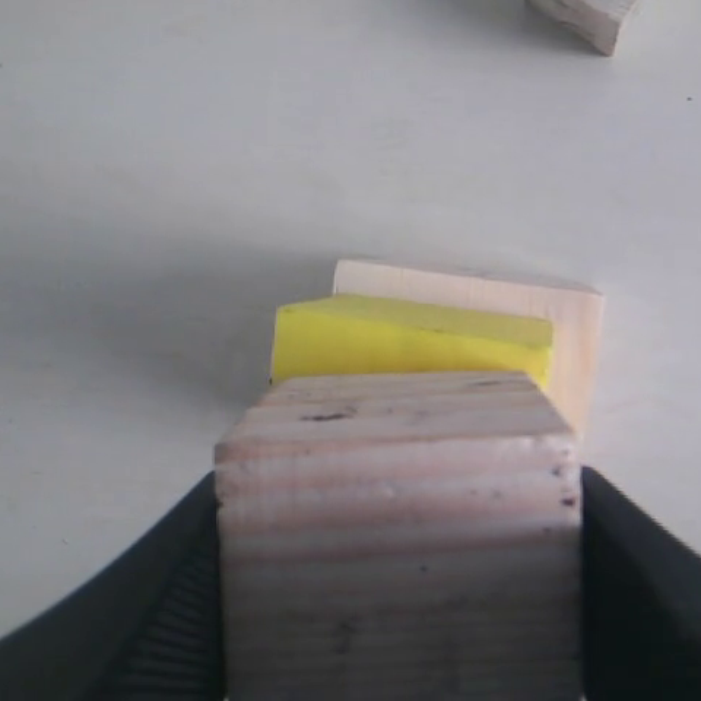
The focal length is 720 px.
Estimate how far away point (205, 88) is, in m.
0.304
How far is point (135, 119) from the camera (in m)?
0.313
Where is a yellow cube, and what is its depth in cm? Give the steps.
Position in the image: (343, 335)
Endpoints: (275, 336), (551, 344)
Apparent span = √((551 - 275)² + (344 - 336)²) = 276 px
Actual span ≈ 6.0 cm
Distance = focal length · actual span / apparent span = 720 · 6.0 / 276 = 15.7 cm
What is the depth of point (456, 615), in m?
0.075
